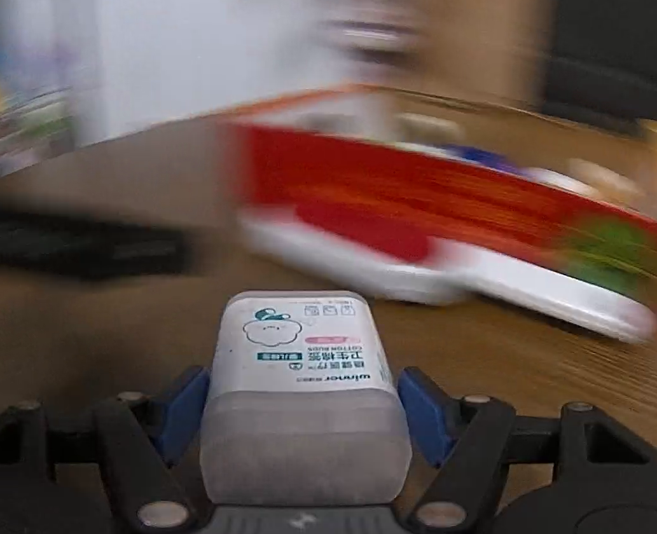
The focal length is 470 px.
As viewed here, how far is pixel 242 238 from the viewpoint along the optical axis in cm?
32.7

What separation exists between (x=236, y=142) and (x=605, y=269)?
0.28m

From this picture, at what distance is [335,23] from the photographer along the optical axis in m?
0.71

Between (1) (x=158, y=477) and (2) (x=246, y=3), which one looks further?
(2) (x=246, y=3)

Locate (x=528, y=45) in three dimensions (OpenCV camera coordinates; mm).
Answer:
(276, -301, 556)

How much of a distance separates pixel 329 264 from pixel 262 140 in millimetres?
121

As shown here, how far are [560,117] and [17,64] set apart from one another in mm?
2585

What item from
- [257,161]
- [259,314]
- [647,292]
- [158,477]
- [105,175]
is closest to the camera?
[158,477]

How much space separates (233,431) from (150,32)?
1.41 m

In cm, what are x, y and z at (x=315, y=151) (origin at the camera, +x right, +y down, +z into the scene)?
(-0.9, -7.8, 31.5)

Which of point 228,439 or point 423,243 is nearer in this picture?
point 228,439

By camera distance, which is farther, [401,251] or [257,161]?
[257,161]

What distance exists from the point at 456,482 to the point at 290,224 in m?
0.24

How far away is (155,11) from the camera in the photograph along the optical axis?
3.773 ft

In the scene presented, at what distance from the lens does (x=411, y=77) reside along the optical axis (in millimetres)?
740

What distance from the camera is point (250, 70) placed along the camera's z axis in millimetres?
1032

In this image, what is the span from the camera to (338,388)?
0.11 m

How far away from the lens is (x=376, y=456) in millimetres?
103

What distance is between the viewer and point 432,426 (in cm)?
10.1

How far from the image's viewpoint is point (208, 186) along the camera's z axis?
0.41 metres

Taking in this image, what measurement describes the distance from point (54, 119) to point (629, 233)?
1.95m

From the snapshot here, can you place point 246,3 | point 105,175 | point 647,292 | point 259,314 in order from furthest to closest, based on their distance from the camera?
point 246,3 > point 105,175 > point 647,292 > point 259,314

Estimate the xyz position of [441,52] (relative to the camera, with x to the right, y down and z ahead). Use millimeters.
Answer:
(181, -336, 677)
